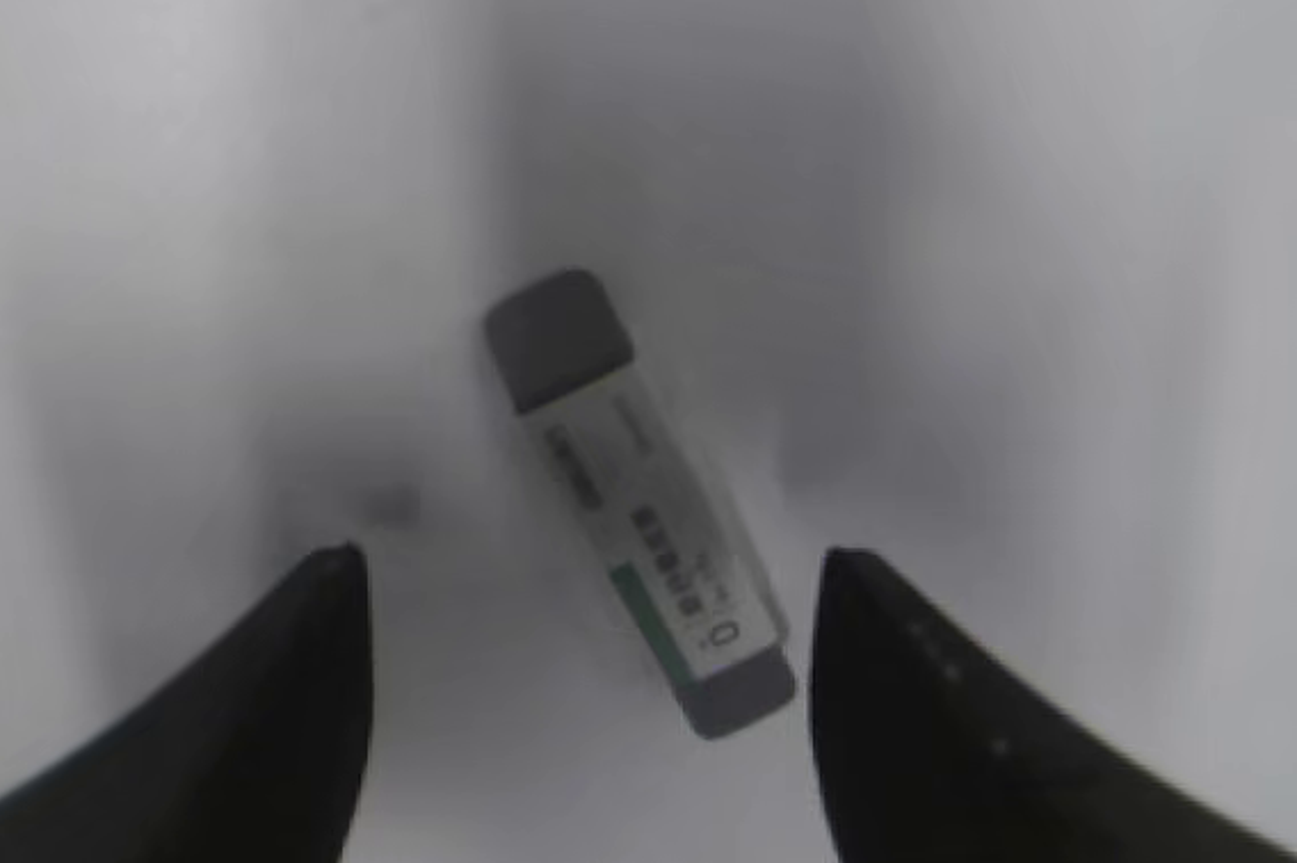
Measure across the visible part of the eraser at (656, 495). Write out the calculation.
Physical span ≈ 1.6 cm
Endpoints: (587, 535), (702, 470)
Apparent span = √((702 − 587)² + (535 − 470)²) = 132 px
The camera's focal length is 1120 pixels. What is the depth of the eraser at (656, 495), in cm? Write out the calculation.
Depth = focal length × physical span ÷ apparent span = 1120 × 1.6 ÷ 132 = 13.6 cm
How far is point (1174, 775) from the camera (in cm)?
17.8
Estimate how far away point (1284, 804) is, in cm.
18.3
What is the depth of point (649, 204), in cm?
13.4
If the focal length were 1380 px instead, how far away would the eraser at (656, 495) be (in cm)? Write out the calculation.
Depth = focal length × physical span ÷ apparent span = 1380 × 1.6 ÷ 132 = 16.7 cm
